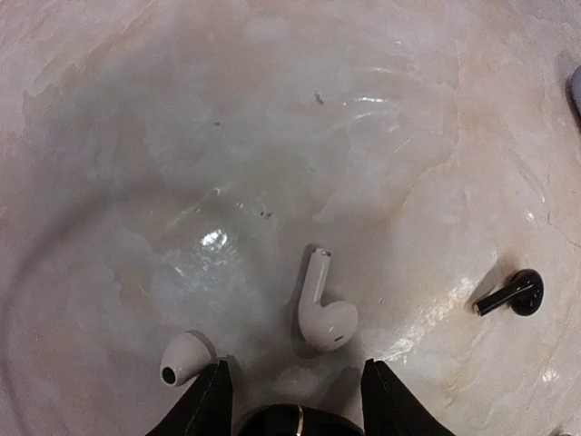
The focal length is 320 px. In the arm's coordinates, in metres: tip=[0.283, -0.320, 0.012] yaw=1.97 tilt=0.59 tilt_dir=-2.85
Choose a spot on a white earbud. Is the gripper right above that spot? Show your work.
White earbud: pixel (186, 356)
Spot straight below the gripper: (294, 372)
Error right in the image ≈ -0.035 m
Error up in the image ≈ 0.008 m
Image right, in the arm's axes = (cos(yaw), sin(yaw)) = (cos(1.97), sin(1.97)) = (-0.389, 0.921)
Image up, in the arm's axes = (-sin(yaw), cos(yaw)) = (-0.921, -0.389)
Move = error right × image right + error up × image up = -0.035 × (-0.389, 0.921) + 0.008 × (-0.921, -0.389) = (0.006, -0.035) m
Target = tip + move = (0.283, -0.320) + (0.006, -0.035) = (0.289, -0.355) m
Distance to move = √(0.006² + (-0.035)²) = 0.036 m
Lined up (within 0.02 m)? 0.036 ≥ 0.02, so no
